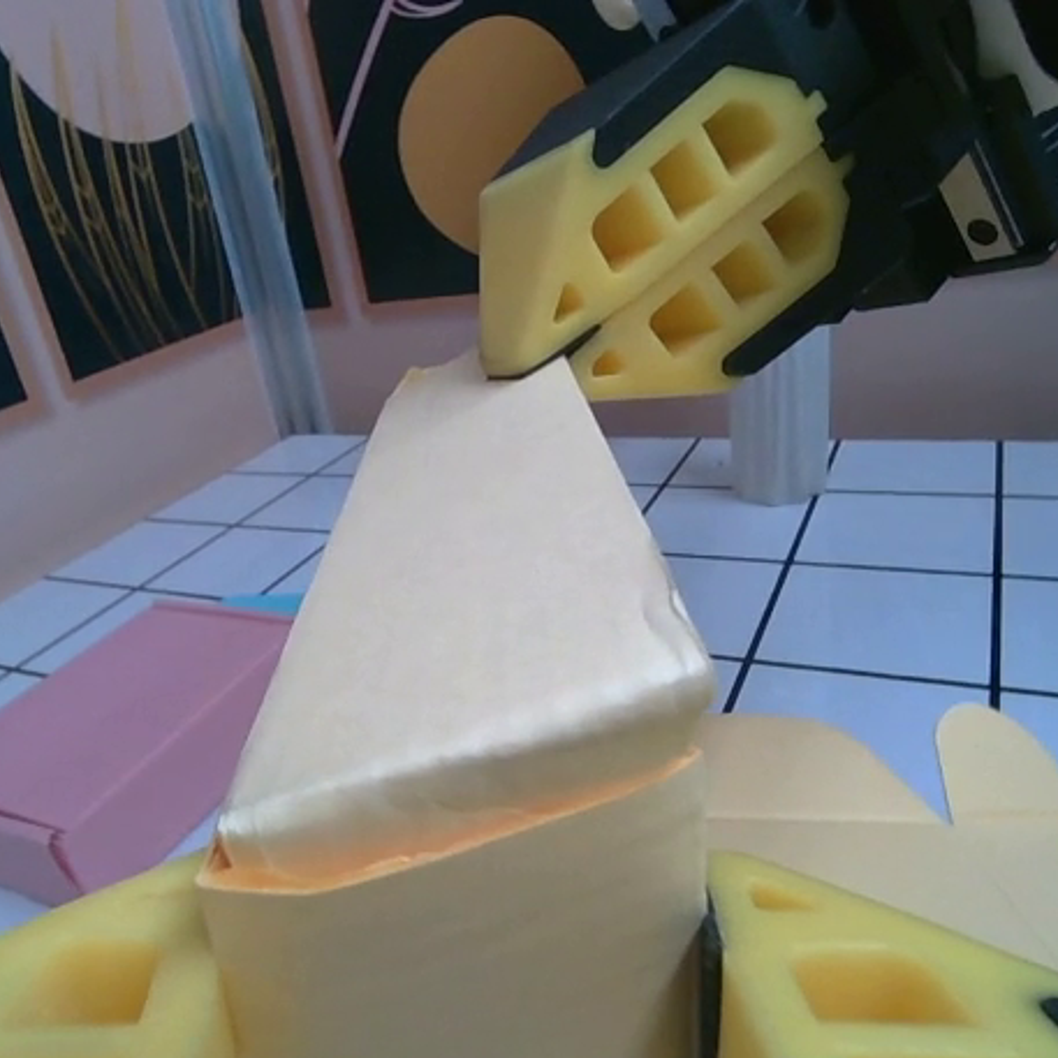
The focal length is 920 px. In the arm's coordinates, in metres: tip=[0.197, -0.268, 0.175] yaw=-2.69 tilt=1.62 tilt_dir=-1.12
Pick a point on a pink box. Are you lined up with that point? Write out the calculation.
Pink box: pixel (93, 774)
Spot straight below the gripper: (490, 894)
Offset right in the picture ≈ -0.175 m
Offset up in the picture ≈ 0.215 m
Picture right, in the arm's axes = (cos(yaw), sin(yaw)) = (cos(-2.69), sin(-2.69)) = (-0.900, -0.436)
Picture up, in the arm's axes = (-sin(yaw), cos(yaw)) = (0.436, -0.900)
Move = offset right * picture right + offset up * picture up = -0.175 * (-0.900, -0.436) + 0.215 * (0.436, -0.900) = (0.251, -0.117) m
New position = tip + move = (0.197, -0.268) + (0.251, -0.117) = (0.448, -0.385) m
Length of the move = sqrt(0.251^2 + (-0.117)^2) = 0.277 m
Lined up (within 0.02 m)? 0.277 >= 0.02, so no
